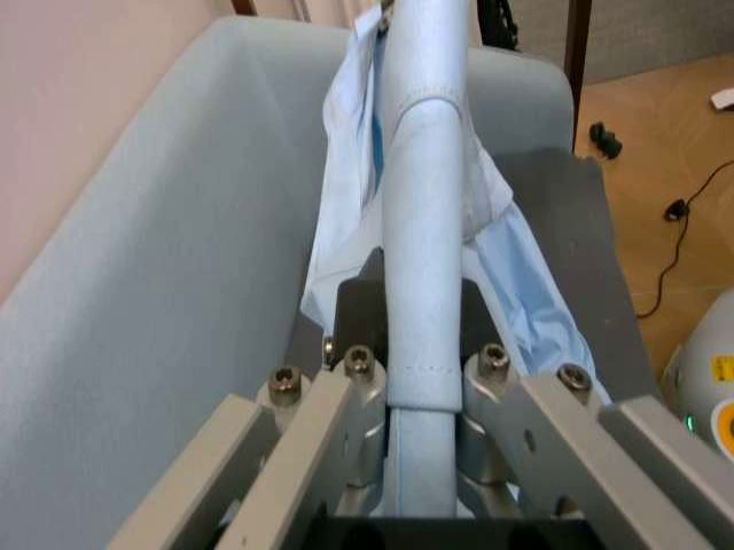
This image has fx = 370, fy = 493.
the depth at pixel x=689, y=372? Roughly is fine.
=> 67 centimeters
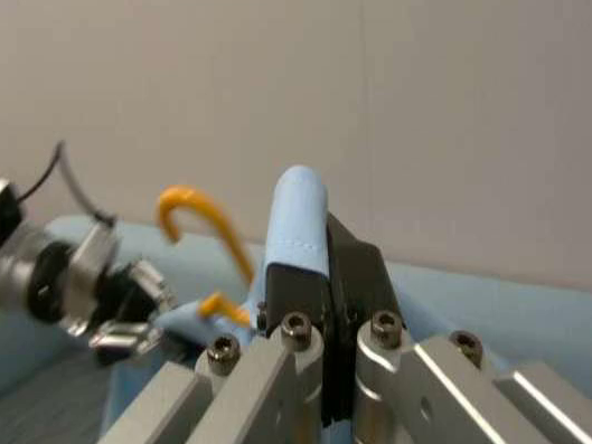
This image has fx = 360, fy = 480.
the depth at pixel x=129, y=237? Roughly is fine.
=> 110 centimeters
